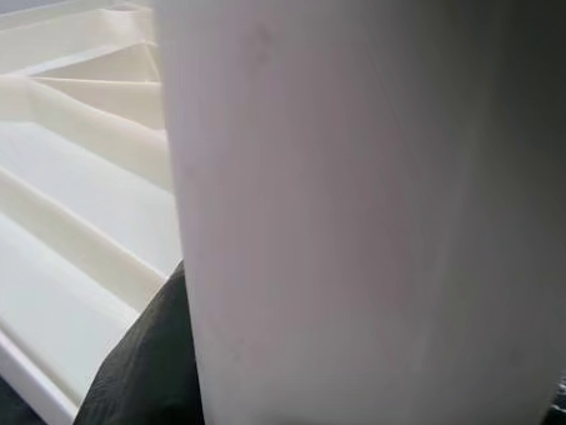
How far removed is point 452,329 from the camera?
0.187ft

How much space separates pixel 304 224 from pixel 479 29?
0.025 m

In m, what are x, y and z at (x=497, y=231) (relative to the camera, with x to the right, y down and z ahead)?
(0.022, 0.002, 0.052)

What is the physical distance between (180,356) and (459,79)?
0.044 m

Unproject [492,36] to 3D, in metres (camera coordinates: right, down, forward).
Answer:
(0.018, -0.015, 0.043)

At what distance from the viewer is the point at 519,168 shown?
0.049m

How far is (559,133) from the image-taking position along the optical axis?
0.156ft

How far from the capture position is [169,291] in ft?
0.240

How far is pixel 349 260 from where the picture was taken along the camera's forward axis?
5.5 centimetres

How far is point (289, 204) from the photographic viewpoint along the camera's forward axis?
5.4 centimetres

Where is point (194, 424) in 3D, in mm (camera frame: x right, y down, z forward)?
(-10, 24, 60)

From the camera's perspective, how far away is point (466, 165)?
0.160 ft

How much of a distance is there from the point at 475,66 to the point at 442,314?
2.7 cm

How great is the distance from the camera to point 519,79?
0.148 ft

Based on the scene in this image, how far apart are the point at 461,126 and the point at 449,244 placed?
12 millimetres

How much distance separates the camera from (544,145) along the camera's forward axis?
0.048 m

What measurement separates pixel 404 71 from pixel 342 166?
11 millimetres
